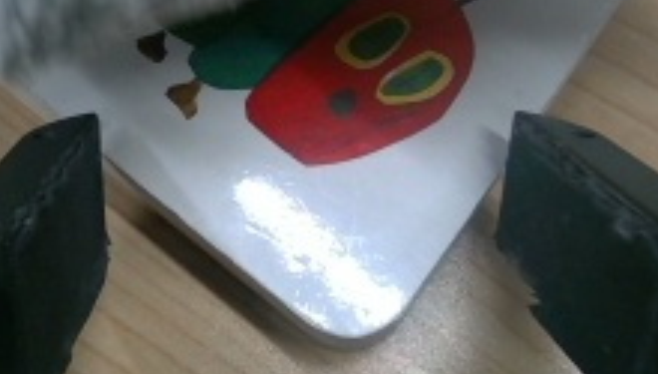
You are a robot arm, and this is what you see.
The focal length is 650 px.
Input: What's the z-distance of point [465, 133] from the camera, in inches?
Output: 4.2
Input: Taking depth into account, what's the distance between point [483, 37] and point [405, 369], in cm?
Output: 5.7
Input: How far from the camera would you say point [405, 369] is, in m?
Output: 0.102
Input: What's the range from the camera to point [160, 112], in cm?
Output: 10.3
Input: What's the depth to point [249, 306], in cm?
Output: 10.4
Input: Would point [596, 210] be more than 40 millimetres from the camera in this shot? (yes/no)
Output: yes
